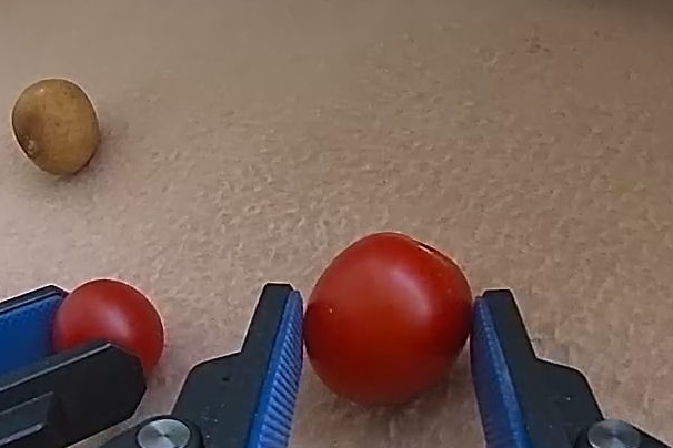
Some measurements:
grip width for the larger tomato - 30 millimetres
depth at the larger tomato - 115 millimetres
